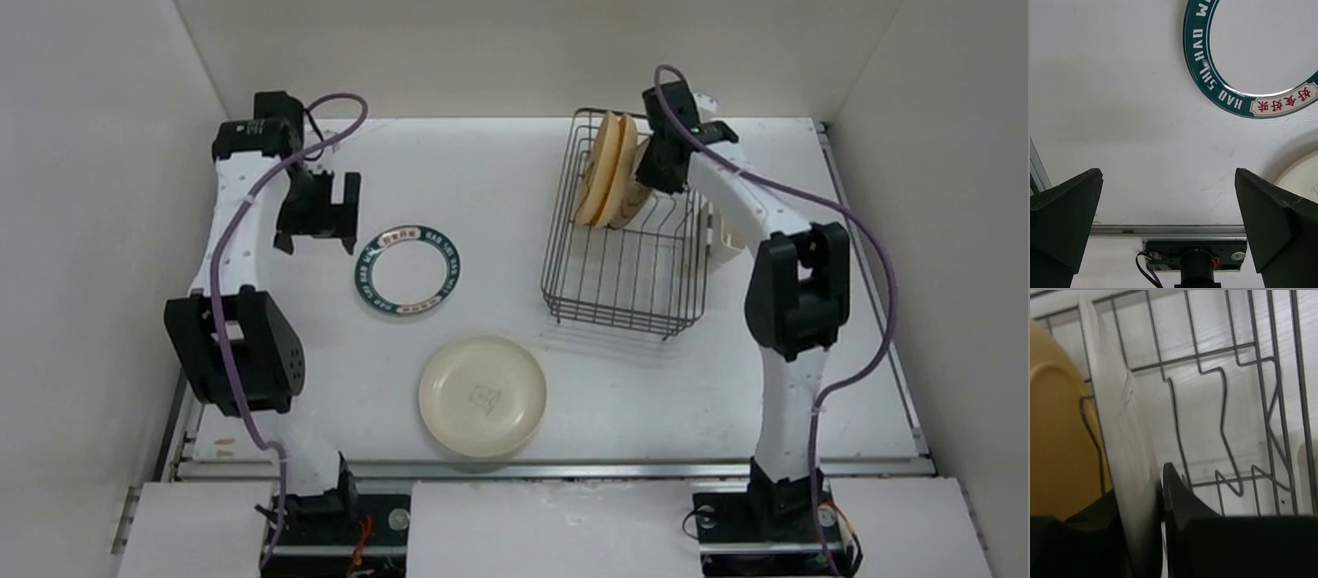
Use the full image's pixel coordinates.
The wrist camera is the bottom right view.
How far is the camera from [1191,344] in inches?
9.02

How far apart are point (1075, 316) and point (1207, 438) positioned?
0.17 metres

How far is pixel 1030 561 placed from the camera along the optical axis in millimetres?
29

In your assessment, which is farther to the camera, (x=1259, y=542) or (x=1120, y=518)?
(x=1120, y=518)

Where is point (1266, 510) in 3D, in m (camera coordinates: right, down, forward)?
(0.088, 0.073, 0.250)

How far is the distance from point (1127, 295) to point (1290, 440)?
0.637 ft

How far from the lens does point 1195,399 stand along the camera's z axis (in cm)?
23.8

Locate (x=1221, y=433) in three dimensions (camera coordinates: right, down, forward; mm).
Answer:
(43, -1, 241)

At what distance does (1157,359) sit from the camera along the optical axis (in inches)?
9.26

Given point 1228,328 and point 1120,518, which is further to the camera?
point 1228,328

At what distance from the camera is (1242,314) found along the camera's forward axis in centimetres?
21.9

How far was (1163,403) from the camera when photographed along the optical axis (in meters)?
0.24

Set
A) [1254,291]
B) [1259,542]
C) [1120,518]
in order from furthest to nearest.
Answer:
[1254,291]
[1120,518]
[1259,542]

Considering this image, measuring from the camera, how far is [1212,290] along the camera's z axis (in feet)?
0.71

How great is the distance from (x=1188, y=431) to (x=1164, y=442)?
0.081ft

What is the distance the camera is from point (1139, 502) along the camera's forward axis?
0.290ft

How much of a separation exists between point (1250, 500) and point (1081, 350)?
0.701 ft
